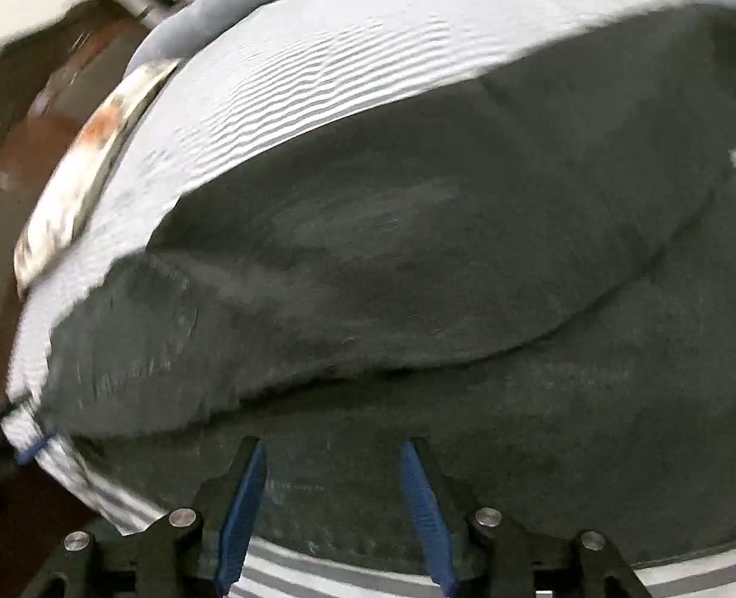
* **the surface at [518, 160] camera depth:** 0.18 m
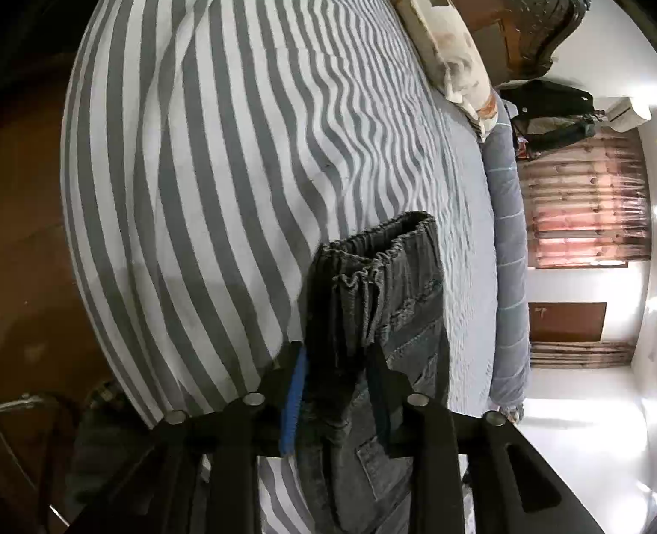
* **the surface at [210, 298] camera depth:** 0.09 m
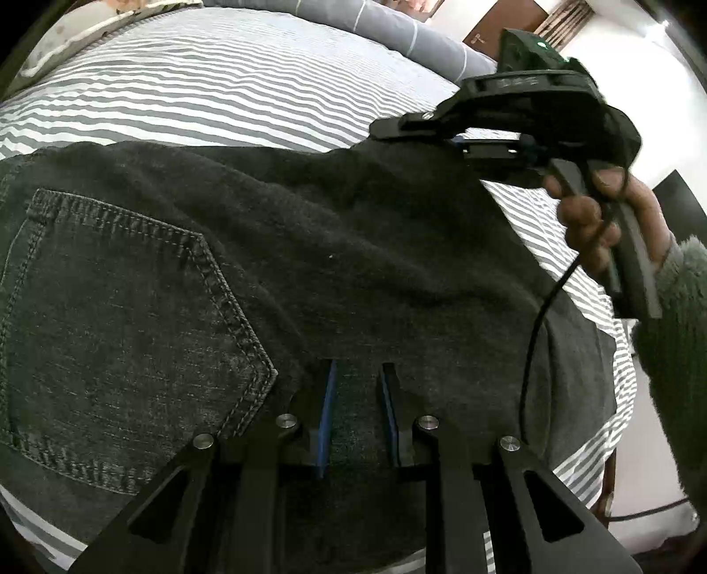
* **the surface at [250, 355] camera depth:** 0.09 m
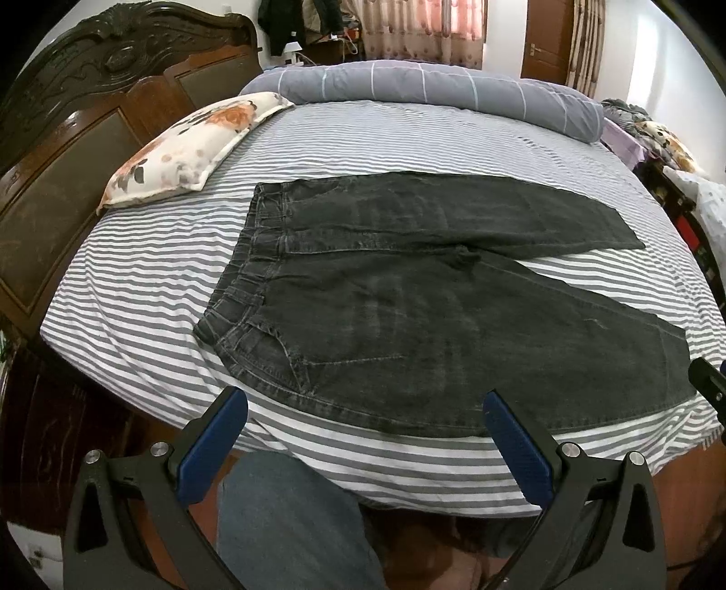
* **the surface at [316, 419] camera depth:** 0.26 m
